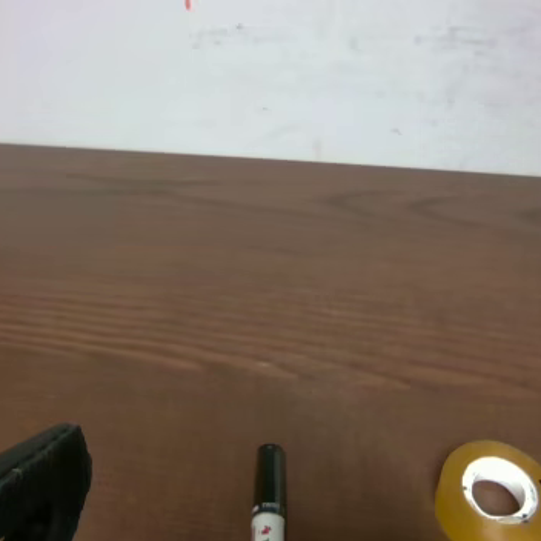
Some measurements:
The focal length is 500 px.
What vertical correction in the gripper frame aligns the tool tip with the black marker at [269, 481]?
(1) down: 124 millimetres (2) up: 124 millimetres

1

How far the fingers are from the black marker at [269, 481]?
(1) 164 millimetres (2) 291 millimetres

1

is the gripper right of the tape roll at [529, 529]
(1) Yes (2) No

2

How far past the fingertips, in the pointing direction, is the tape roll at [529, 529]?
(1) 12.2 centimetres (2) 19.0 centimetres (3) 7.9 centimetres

3

